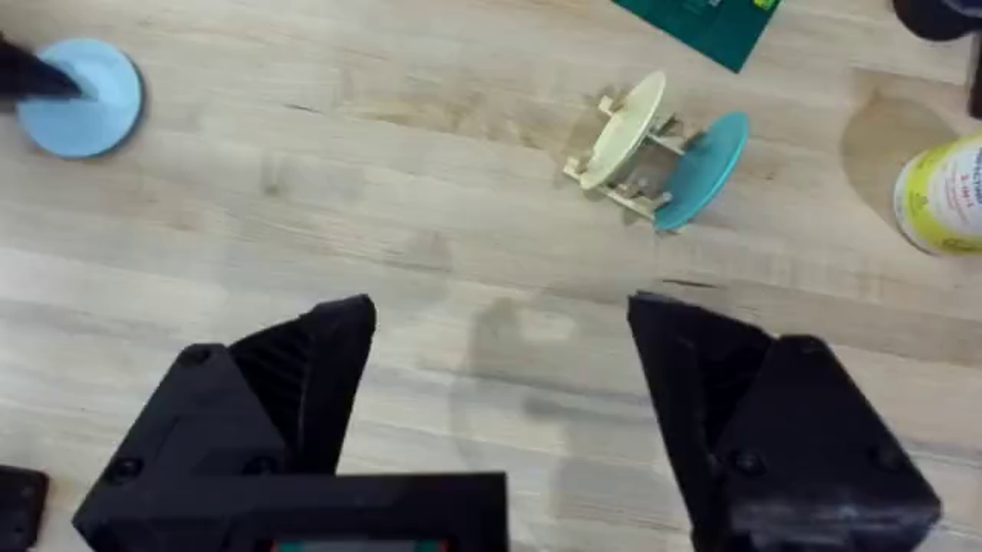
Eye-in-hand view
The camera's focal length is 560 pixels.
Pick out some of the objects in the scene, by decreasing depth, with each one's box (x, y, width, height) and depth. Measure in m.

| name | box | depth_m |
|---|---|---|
| light blue plate | [17, 38, 126, 120] | 0.535 |
| yellow and white canister | [895, 133, 87, 122] | 0.481 |
| light blue plate | [655, 112, 94, 118] | 0.459 |

